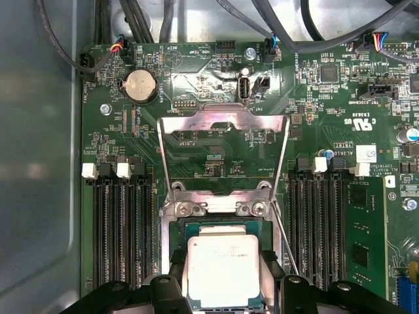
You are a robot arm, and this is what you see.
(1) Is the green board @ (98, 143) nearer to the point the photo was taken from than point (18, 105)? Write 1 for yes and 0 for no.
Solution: 0
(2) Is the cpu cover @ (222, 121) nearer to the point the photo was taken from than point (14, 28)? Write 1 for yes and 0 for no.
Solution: 0
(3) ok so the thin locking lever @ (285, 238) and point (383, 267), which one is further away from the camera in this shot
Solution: the thin locking lever @ (285, 238)
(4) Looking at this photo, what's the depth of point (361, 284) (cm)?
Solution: 15 centimeters
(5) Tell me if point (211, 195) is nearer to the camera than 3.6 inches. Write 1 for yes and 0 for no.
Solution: 0
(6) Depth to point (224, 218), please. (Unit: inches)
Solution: 6 inches
